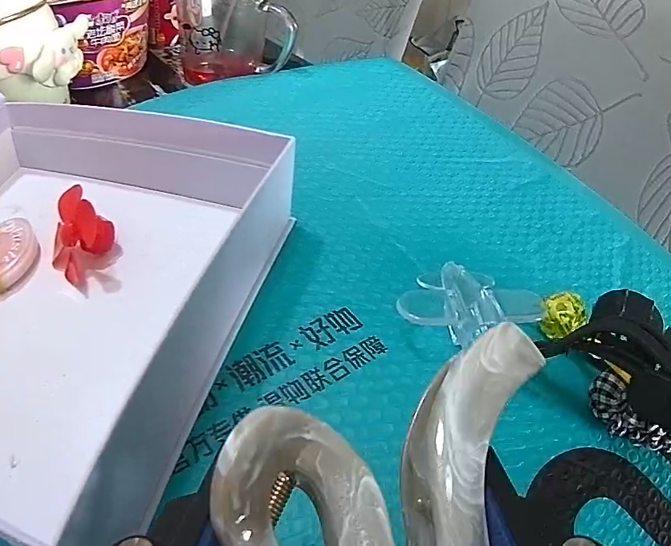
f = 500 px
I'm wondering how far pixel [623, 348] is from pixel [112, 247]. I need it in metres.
0.266 m
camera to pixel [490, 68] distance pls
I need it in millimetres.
500 mm
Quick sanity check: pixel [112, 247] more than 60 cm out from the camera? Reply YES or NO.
NO
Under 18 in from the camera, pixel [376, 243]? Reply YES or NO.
YES
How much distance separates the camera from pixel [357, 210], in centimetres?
30.2 cm
